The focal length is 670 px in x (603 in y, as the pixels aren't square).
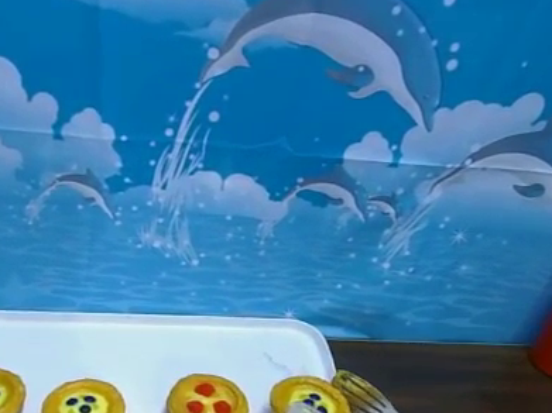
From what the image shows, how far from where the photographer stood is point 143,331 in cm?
67.2

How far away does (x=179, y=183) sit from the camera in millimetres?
609

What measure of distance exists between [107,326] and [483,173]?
0.395 meters

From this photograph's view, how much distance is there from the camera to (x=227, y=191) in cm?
61.7

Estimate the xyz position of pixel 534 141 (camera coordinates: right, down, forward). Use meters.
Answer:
(0.222, -0.059, 0.634)

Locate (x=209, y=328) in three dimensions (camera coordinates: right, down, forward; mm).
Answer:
(-70, 144, 694)

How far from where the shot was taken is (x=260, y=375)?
2.136ft

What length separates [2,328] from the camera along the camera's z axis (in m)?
0.626

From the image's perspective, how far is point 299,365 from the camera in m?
0.675

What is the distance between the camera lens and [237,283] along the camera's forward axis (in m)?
0.682

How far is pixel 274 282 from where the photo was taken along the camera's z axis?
691 millimetres

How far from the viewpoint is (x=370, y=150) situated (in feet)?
2.003

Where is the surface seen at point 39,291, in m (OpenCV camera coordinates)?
(-0.244, 0.096, 0.661)
